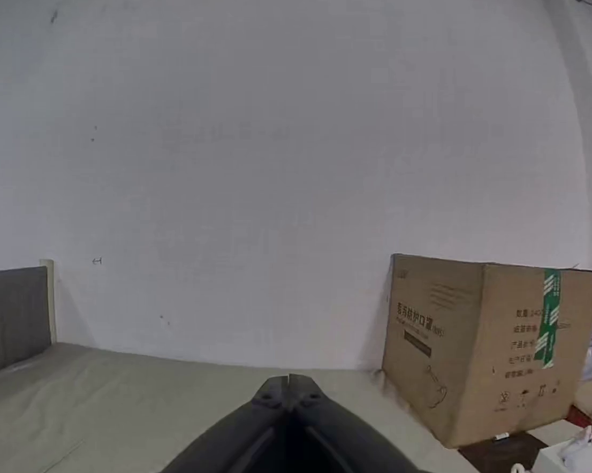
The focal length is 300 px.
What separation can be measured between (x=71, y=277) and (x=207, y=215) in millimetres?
710

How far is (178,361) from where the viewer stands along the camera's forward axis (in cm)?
111.7

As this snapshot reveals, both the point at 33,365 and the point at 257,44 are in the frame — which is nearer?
the point at 33,365

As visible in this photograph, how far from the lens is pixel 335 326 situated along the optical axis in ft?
3.977

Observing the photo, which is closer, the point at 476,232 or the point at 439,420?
the point at 439,420

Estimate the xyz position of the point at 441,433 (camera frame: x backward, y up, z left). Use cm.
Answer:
(-65.5, -53.1, -40.6)

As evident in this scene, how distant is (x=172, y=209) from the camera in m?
1.171

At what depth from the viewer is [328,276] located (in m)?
1.215

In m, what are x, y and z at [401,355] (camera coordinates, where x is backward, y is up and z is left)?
(-1.030, -0.437, -0.394)

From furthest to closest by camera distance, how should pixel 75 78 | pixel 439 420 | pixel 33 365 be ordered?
1. pixel 75 78
2. pixel 33 365
3. pixel 439 420

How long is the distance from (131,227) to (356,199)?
0.943m

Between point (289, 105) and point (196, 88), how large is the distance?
420 millimetres

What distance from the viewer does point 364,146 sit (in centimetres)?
123.8

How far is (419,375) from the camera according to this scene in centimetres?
86.4

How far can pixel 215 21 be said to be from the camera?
1.210 metres

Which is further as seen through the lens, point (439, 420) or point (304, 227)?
point (304, 227)

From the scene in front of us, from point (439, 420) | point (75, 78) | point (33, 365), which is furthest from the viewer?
point (75, 78)

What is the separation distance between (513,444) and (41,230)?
1990 millimetres

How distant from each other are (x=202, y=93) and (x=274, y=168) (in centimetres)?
47.2

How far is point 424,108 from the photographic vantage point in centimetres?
126.5

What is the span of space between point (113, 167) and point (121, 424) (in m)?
1.021

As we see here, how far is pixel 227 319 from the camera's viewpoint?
46.27 inches

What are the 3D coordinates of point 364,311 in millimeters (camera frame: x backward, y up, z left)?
(-1224, -311, -289)
